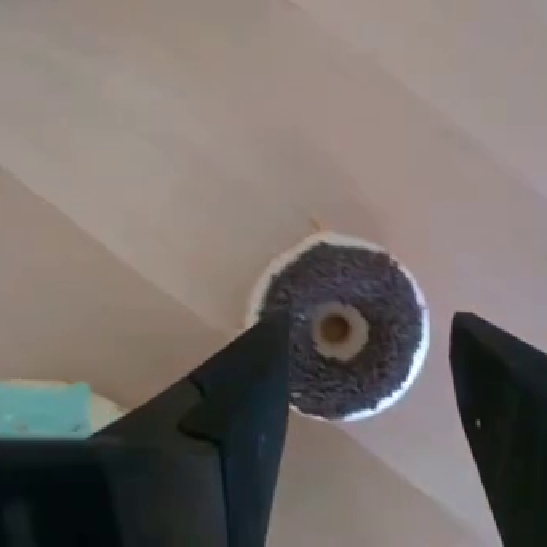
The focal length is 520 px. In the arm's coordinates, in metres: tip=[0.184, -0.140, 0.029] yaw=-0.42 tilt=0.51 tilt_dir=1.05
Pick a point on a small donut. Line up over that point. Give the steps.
Small donut: pixel (336, 282)
Going straight down, the gripper lands at: (364, 343)
Offset right in the picture: about -0.007 m
Offset up in the picture: about 0.016 m
Picture right, in the arm's axes = (cos(yaw), sin(yaw)) = (cos(-0.42), sin(-0.42)) = (0.913, -0.408)
Picture up, in the arm's axes = (-sin(yaw), cos(yaw)) = (0.408, 0.913)
Move = offset right * picture right + offset up * picture up = -0.007 * (0.913, -0.408) + 0.016 * (0.408, 0.913) = (0.000, 0.017) m
New position = tip + move = (0.184, -0.140) + (0.000, 0.017) = (0.184, -0.123) m
Distance to move = sqrt(0.000^2 + 0.017^2) = 0.017 m
Lined up before moving (within 0.02 m)? 0.017 < 0.02, so yes
